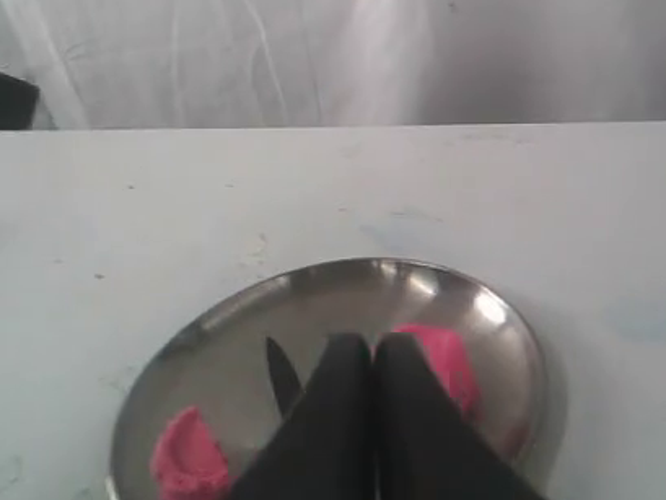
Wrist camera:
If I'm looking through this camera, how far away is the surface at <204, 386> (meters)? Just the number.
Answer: 0.547
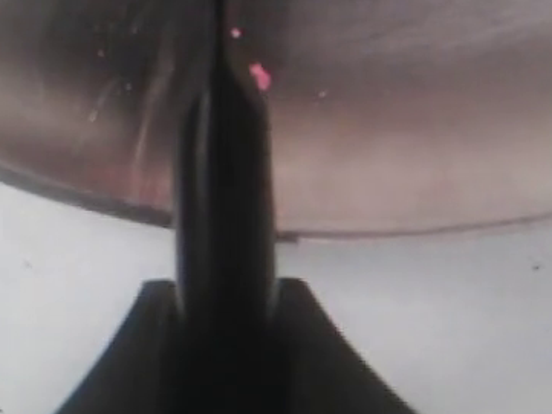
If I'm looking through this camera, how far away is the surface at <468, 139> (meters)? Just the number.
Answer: 0.128
